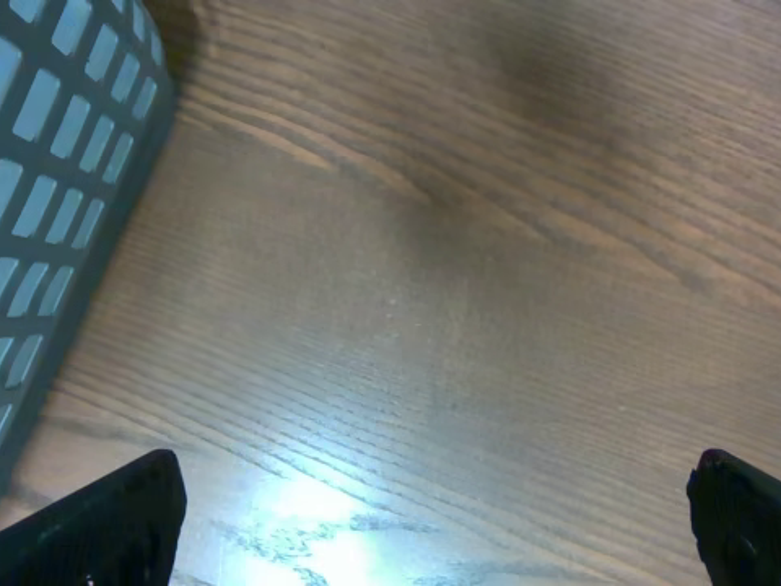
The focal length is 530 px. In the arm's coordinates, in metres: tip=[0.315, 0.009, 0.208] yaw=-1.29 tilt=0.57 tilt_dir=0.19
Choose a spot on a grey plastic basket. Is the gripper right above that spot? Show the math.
Grey plastic basket: at (43, 95)
Going straight down, the gripper lands at: (406, 390)
Offset right in the picture ~ -0.142 m
Offset up in the picture ~ 0.118 m
Picture right, in the arm's axes = (cos(yaw), sin(yaw)) = (cos(-1.29), sin(-1.29)) = (0.277, -0.961)
Picture up, in the arm's axes = (-sin(yaw), cos(yaw)) = (0.961, 0.277)
Move = offset right * picture right + offset up * picture up = -0.142 * (0.277, -0.961) + 0.118 * (0.961, 0.277) = (0.074, 0.169) m
Goal = tip + move = (0.315, 0.009) + (0.074, 0.169) = (0.389, 0.178) m
Distance to move = sqrt(0.074**2 + 0.169**2) = 0.184 m
Lined up (within 0.02 m)? 0.184 >= 0.02, so no
